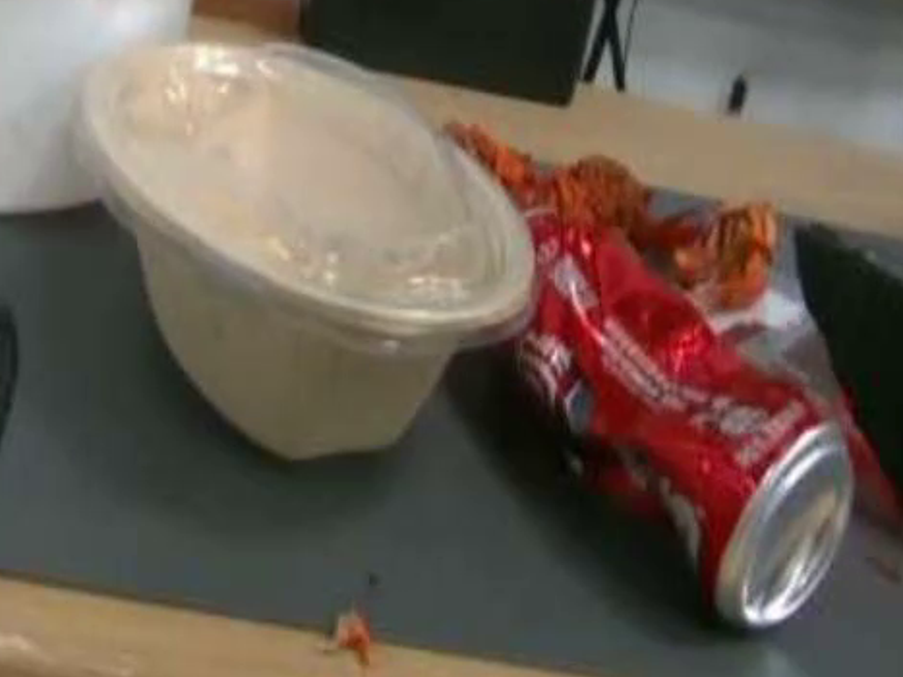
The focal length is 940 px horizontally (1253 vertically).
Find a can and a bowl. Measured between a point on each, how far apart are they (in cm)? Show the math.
Can: at (679, 412), depth ~ 29.7 cm
Bowl: at (306, 238), depth ~ 27.7 cm
Offset across the image ~ 12.5 cm
Depth offset = 29.7 - 27.7 = 2.0 cm
Distance = sqrt(offset across the image**2 + depth offset**2) = sqrt(12.5**2 + 2.0**2) = 12.7 cm
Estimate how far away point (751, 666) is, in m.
0.275
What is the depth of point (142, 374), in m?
0.340
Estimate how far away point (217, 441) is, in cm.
31.7
